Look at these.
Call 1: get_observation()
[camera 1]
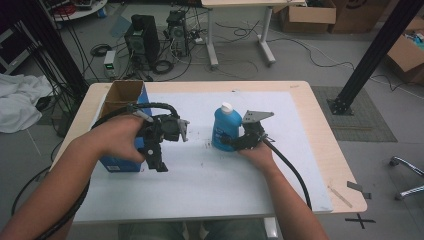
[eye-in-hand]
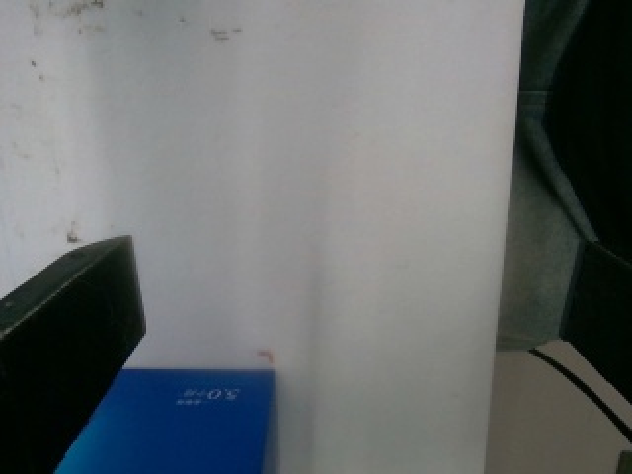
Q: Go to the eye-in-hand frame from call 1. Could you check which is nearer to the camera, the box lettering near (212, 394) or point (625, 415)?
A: The box lettering near (212, 394)
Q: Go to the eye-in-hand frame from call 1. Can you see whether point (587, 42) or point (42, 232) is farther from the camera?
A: Point (587, 42)
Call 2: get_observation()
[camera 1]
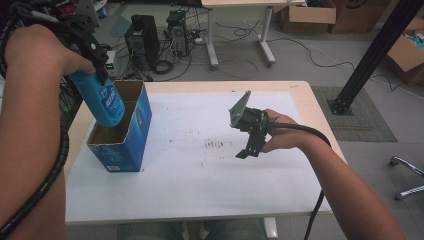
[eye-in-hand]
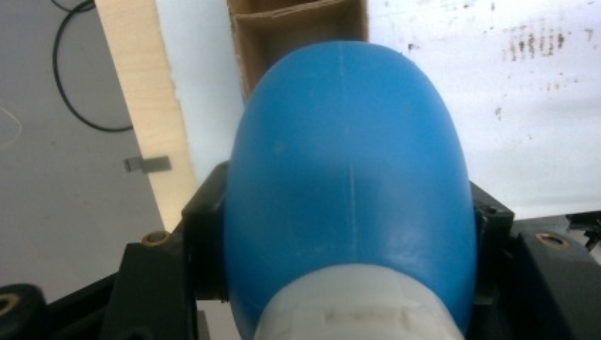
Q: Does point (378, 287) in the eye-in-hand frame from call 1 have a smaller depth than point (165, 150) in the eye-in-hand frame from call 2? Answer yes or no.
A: Yes
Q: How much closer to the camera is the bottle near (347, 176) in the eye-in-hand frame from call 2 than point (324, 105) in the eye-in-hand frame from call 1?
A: 173 millimeters
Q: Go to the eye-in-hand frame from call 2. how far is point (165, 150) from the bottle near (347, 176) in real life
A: 437 millimeters
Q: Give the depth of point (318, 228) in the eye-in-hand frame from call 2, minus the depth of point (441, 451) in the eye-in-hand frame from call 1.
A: -228 millimeters
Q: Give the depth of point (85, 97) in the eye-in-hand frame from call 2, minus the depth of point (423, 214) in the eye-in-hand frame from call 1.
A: 847 millimeters
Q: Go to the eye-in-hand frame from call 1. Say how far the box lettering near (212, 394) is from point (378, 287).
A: 115 millimeters
